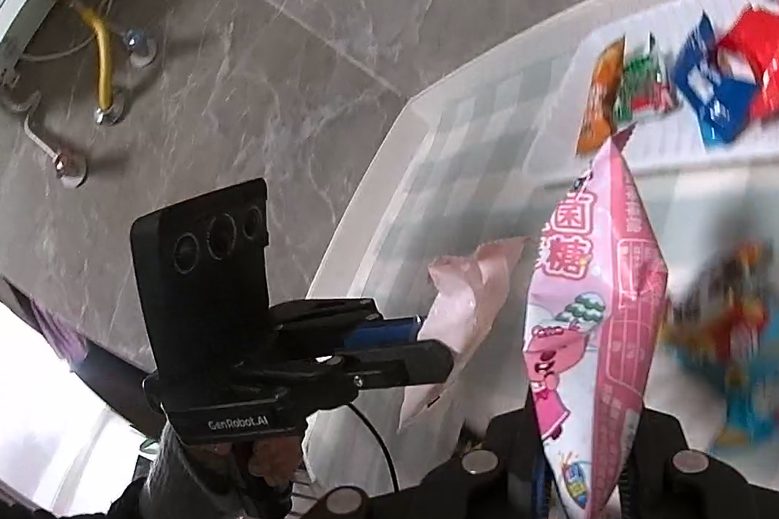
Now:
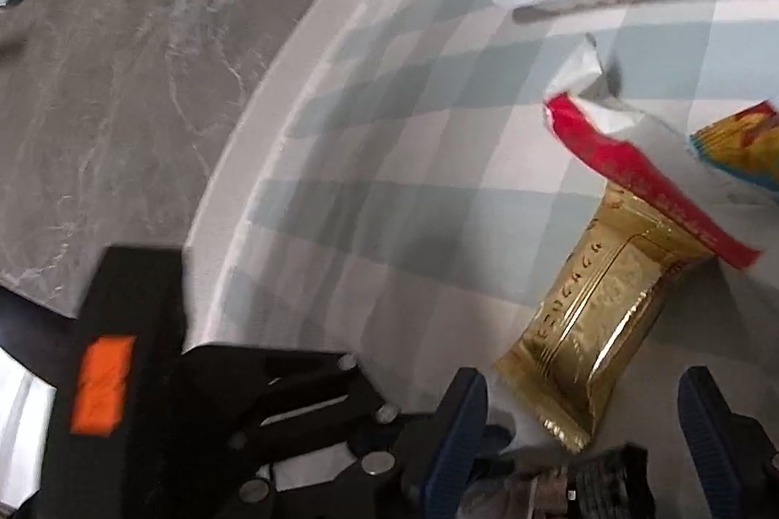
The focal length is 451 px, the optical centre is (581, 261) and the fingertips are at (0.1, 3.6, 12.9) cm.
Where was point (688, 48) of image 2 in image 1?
[654, 222]
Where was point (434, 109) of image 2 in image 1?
[488, 258]
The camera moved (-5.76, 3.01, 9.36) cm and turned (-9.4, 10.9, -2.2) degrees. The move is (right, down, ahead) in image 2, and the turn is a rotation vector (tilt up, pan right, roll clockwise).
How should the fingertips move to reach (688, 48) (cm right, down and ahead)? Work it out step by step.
Match in image 1: (654, 222)
Lens distortion: too large to triangulate
Depth ≈ 19.8 cm
Right of the camera ≈ 5.2 cm
Down from the camera ≈ -10.4 cm
Offset = (right, down, depth) - fingertips = (5.2, -10.4, 19.8) - (0.1, 3.6, 12.9) = (5.1, -14.0, 6.9) cm
If I closed now, would that point be between the fingertips? no
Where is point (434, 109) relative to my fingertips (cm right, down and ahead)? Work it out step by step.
Match in image 1: (488, 258)
Lens distortion: too large to triangulate
Depth ≈ 28.4 cm
Right of the camera ≈ -10.1 cm
Down from the camera ≈ -10.4 cm
Offset = (right, down, depth) - fingertips = (-10.1, -10.4, 28.4) - (0.1, 3.6, 12.9) = (-10.2, -14.0, 15.5) cm
If I closed now, would that point be between the fingertips? no
